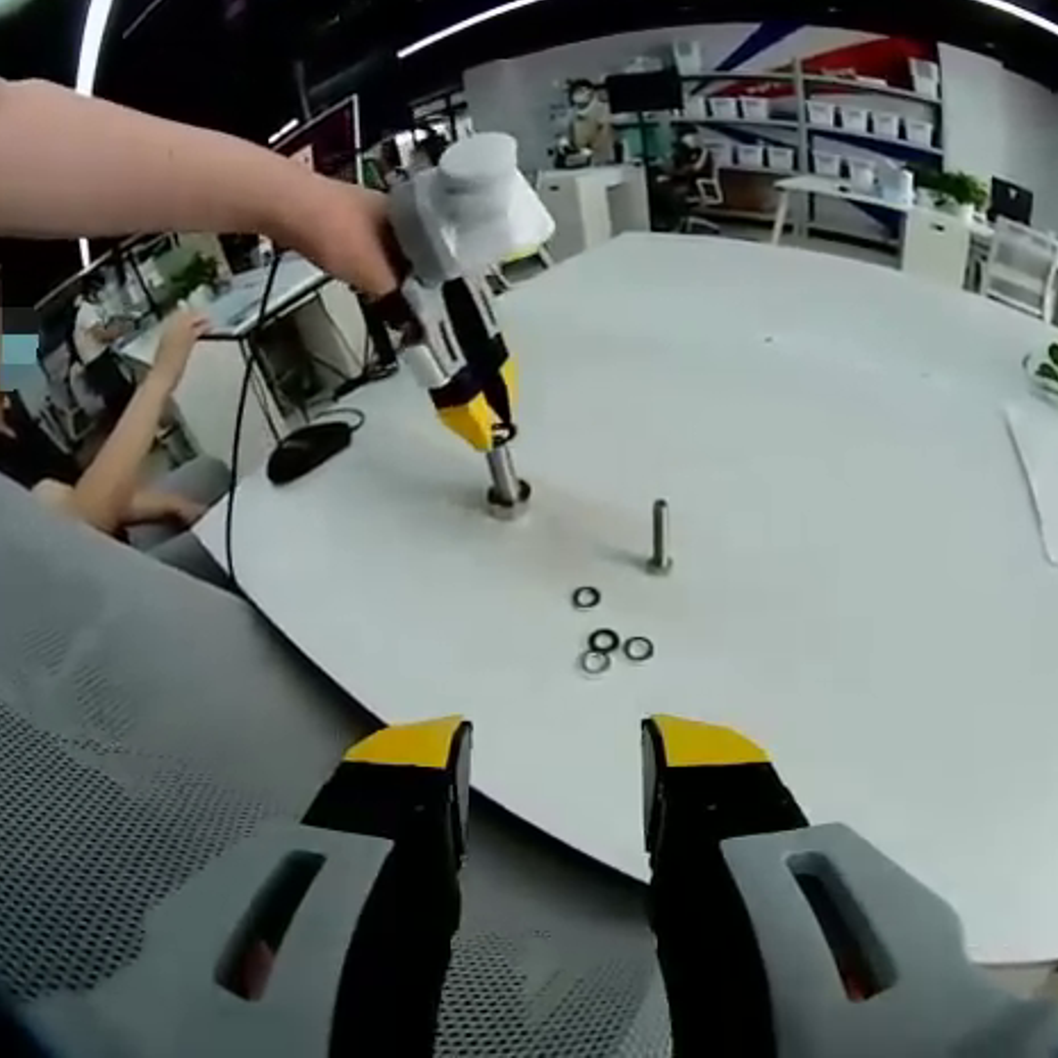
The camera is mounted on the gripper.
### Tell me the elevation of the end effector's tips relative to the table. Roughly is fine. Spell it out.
five inches

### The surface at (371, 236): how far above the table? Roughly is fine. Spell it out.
nine inches

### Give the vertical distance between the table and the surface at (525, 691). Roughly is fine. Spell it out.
zero inches

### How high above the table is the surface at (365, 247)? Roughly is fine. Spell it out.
nine inches

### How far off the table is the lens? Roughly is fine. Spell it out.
ten inches

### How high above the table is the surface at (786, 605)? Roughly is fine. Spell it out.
zero inches

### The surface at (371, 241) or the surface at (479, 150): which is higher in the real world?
the surface at (479, 150)

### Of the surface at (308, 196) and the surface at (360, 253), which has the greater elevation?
the surface at (308, 196)

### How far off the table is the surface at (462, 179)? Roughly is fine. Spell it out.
ten inches

